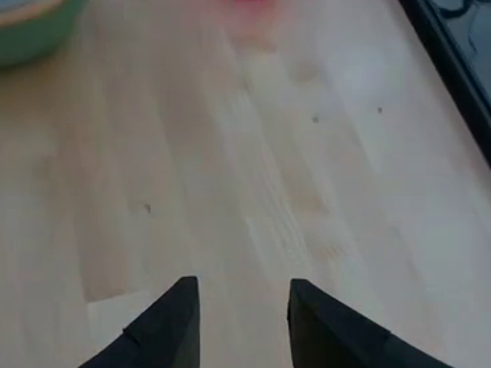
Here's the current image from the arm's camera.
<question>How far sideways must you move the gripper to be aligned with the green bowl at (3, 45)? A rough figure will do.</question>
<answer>Left 15 centimetres.</answer>
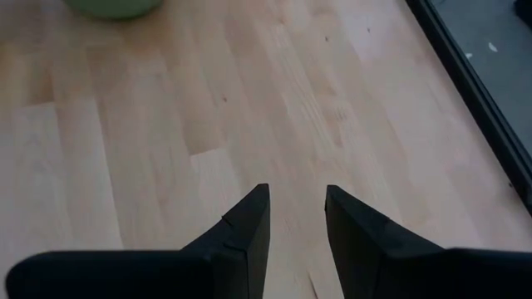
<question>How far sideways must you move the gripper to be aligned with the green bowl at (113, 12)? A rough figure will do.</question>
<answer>Left 20 centimetres.</answer>
